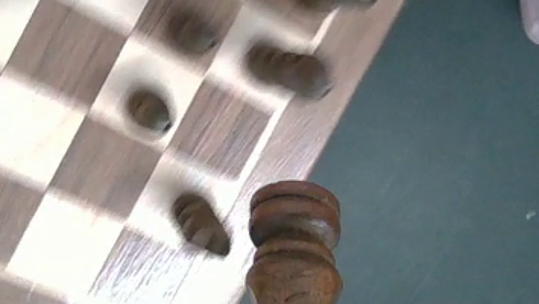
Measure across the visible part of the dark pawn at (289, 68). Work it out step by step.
Physical size ≈ 1.1 cm
Edges: (283, 87), (295, 53)
Size in the image = √((295 − 283)² + (87 − 53)²) = 36 px
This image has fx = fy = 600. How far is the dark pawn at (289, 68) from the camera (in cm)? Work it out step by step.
Depth = focal length × physical size / size in the image = 600 × 1.1 / 36 = 18.3 cm
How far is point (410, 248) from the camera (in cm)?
28.5
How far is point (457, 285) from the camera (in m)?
0.298
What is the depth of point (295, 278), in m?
0.095
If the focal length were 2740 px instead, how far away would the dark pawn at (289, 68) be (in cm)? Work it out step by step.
Depth = focal length × physical size / size in the image = 2740 × 1.1 / 36 = 83.7 cm
